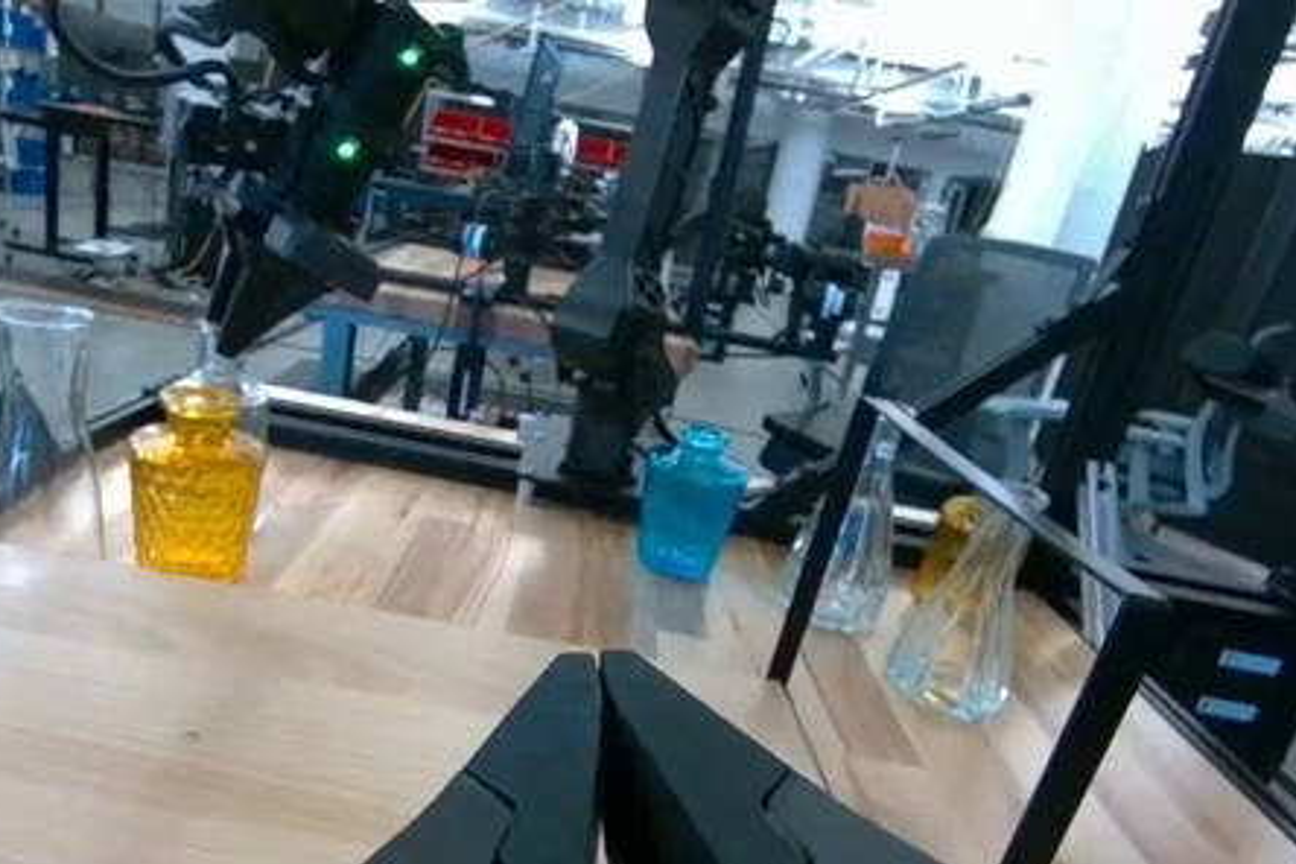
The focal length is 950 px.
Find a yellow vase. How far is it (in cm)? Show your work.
Pixel: (199, 462)
Opposite edges: (133, 467), (257, 486)
Apparent size = √((257 − 133)² + (486 − 467)²) = 125 px
Physical size ≈ 6.6 cm
Distance from the camera = focal length × physical size / apparent size = 950 × 6.6 / 125 = 50.2 cm
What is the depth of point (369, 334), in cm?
233.0
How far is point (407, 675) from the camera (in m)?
0.385
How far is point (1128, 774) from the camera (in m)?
0.499
